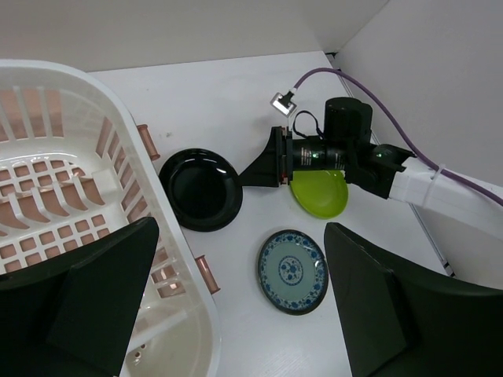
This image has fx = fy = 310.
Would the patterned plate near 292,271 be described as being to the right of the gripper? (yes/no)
Yes.

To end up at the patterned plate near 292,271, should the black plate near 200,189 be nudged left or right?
Right.

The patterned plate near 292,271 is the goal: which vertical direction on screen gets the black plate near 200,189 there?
Down.

